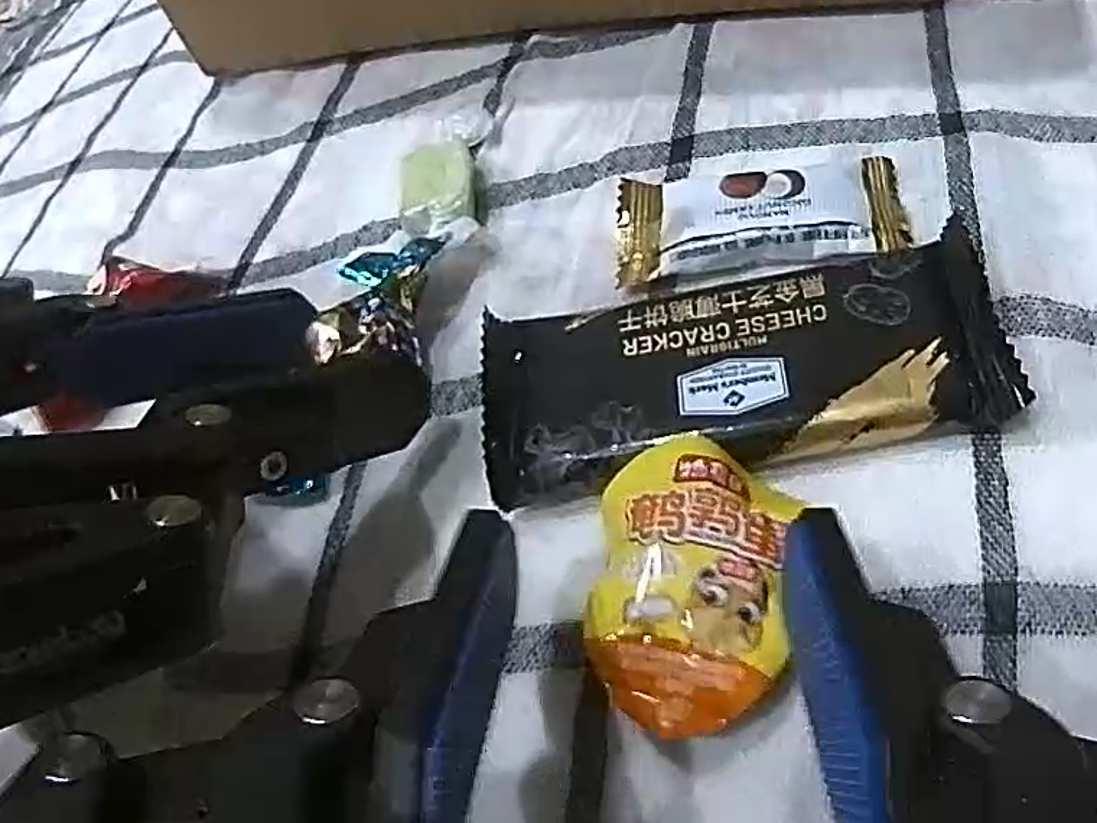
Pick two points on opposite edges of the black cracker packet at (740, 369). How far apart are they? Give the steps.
True span: about 9.0 cm
Edge pixels: (483, 421), (994, 319)
Span in pixels = sqrt((994 - 483)^2 + (421 - 319)^2) = 521 px
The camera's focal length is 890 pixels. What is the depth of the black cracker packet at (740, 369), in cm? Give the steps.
Distance = focal length * true span / span in pixels = 890 * 9.0 / 521 = 15.4 cm
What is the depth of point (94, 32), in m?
0.346
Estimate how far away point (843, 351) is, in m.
0.147
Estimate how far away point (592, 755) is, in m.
0.124
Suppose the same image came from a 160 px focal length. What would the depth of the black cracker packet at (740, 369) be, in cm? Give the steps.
Distance = focal length * true span / span in pixels = 160 * 9.0 / 521 = 2.8 cm
